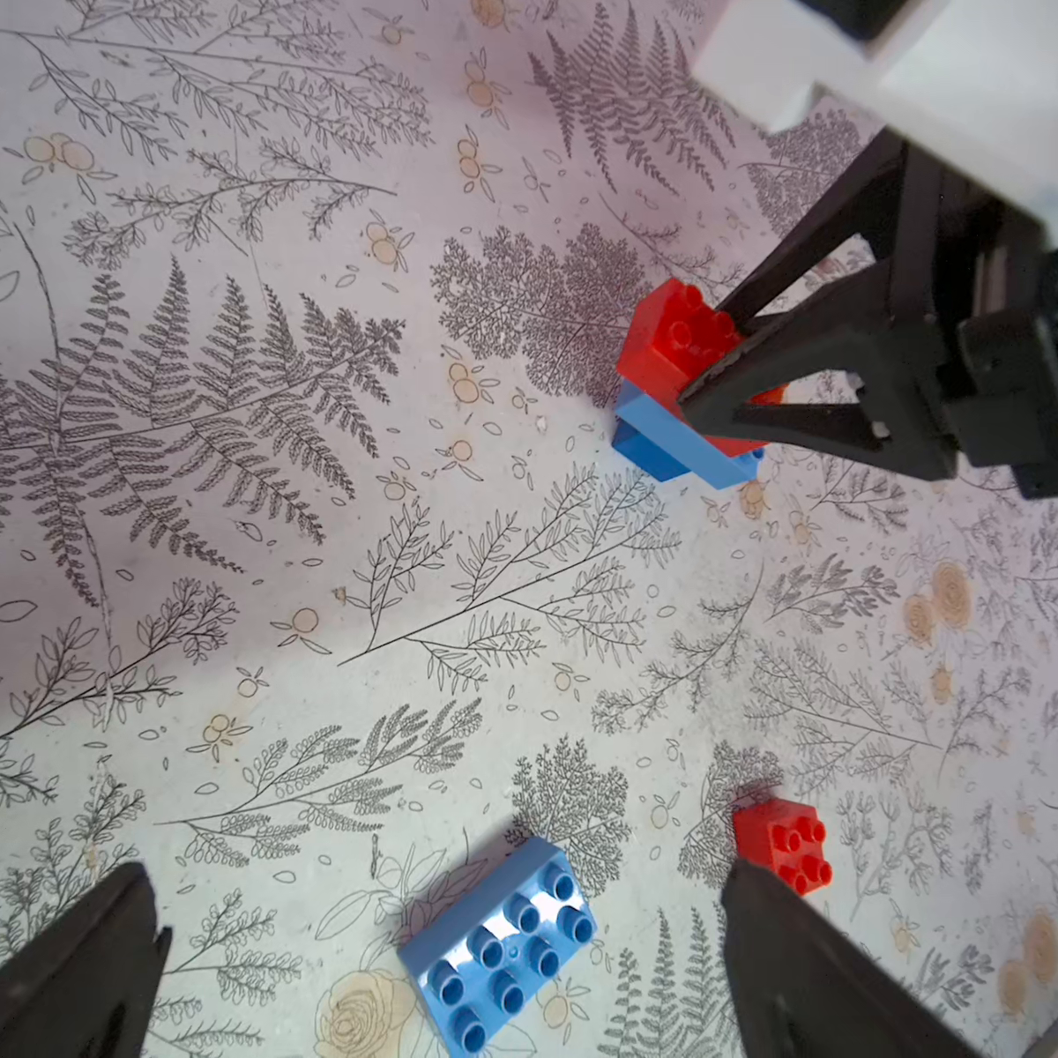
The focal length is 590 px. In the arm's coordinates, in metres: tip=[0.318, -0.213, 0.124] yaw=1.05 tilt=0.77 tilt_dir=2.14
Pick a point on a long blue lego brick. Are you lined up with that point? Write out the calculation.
Long blue lego brick: pixel (498, 945)
Spot straight below the gripper: (311, 776)
Error right in the image ~ 0.059 m
Error up in the image ~ -0.050 m
Image right, in the arm's axes = (cos(yaw), sin(yaw)) = (cos(1.05), sin(1.05)) = (0.498, 0.867)
Image up, in the arm's axes = (-sin(yaw), cos(yaw)) = (-0.867, 0.498)
Move = error right * image right + error up * image up = 0.059 * (0.498, 0.867) + (-0.050) * (-0.867, 0.498) = (0.073, 0.026) m
Target = tip + move = (0.318, -0.213) + (0.073, 0.026) = (0.391, -0.187) m
Length of the move = sqrt(0.073**2 + 0.026**2) = 0.077 m
Lined up (within 0.02 m)? 0.077 >= 0.02, so no
